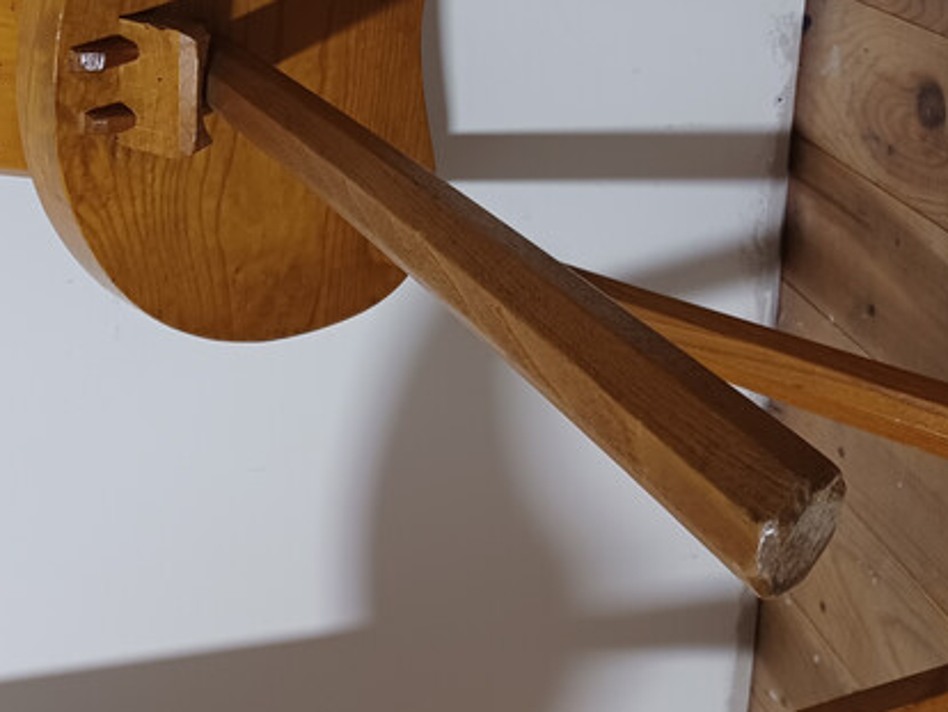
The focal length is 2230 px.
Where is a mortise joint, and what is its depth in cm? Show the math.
Pixel: (152, 83)
Edge pixels: (133, 14), (170, 159)
Size in the image = sqrt((170 - 133)^2 + (159 - 14)^2) = 150 px
True size: about 6.7 cm
Depth = focal length * true size / size in the image = 2230 * 6.7 / 150 = 99.6 cm
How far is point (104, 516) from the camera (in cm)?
137.6
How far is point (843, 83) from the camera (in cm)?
136.9
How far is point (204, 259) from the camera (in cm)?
107.6
